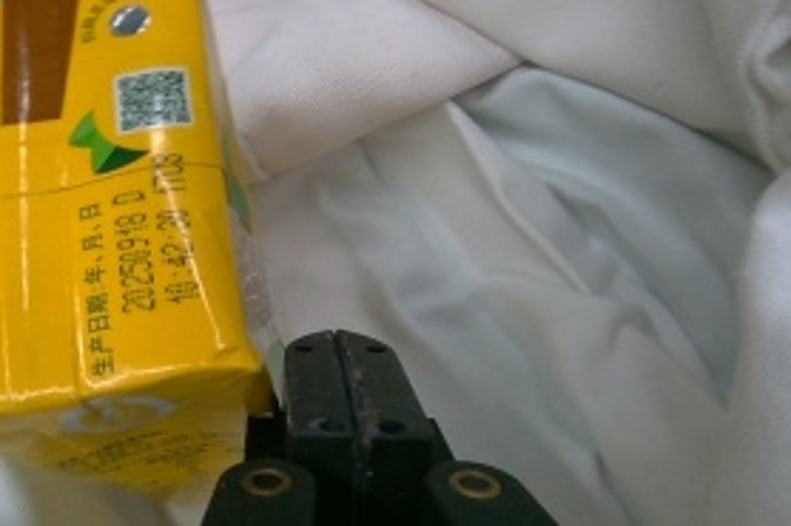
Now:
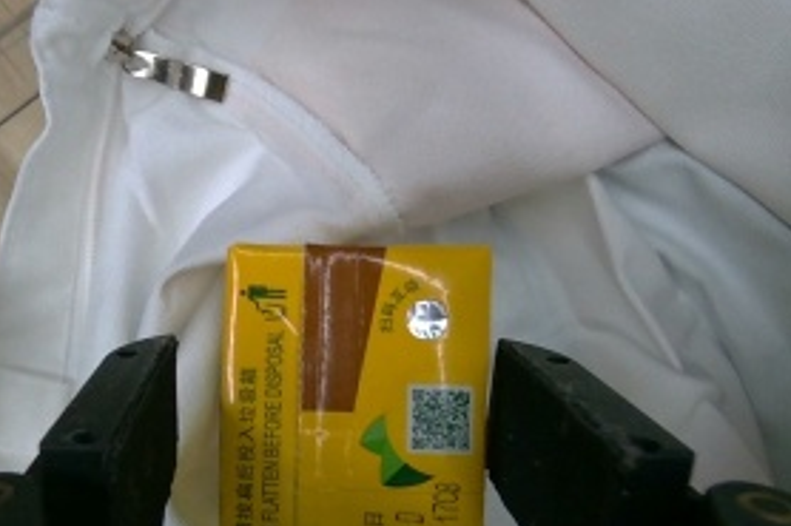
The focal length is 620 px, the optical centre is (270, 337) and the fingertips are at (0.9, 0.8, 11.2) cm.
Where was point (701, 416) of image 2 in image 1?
[625, 340]
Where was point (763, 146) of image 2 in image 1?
[595, 27]
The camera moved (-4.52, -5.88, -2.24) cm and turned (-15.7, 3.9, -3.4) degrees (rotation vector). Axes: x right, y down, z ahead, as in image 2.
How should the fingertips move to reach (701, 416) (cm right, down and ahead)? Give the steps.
Same point in image 1: (625, 340)
Lens distortion: small
With the camera's turn undone = (625, 340) rotated by (15.7, -3.9, 3.4) degrees = (585, 189)
Shift in y = 189 - 416 = -227 px
Pixels from centre = 189 - 337 = -148 px
Depth = (focal length * move down - pixels from centre * move ahead) / shift = (620 * (-5.88) - (-148) * (-2.24)) / (-227) = (-3645.6 - 331.52) / (-227) = -3977.12 / (-227) = 17.5 cm
Right of the camera ≈ 12.3 cm
Down from the camera ≈ 2.3 cm
From the fingertips = (right, down, depth) - fingertips = (12.3, 2.3, 17.5) - (0.9, 0.8, 11.2) = (11.4, 1.5, 6.3) cm
Between the fingers? no
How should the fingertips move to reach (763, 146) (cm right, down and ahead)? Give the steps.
Same point in image 1: (595, 27)
Lens distortion: small
With the camera's turn undone = (595, 27) rotated by (15.7, -3.9, 3.4) degrees = (626, -184)
Shift in y = -184 - 146 = -330 px
Pixels from centre = -184 - 337 = -521 px
Depth = (focal length * move down - pixels from centre * move ahead) / shift = (620 * (-5.88) - (-521) * (-2.24)) / (-330) = (-3645.6 - 1167.04) / (-330) = -4812.64 / (-330) = 14.6 cm
Right of the camera ≈ 11.8 cm
Down from the camera ≈ -4.6 cm
From the fingertips = (right, down, depth) - fingertips = (11.8, -4.6, 14.6) - (0.9, 0.8, 11.2) = (10.9, -5.4, 3.4) cm
Between the fingers? no
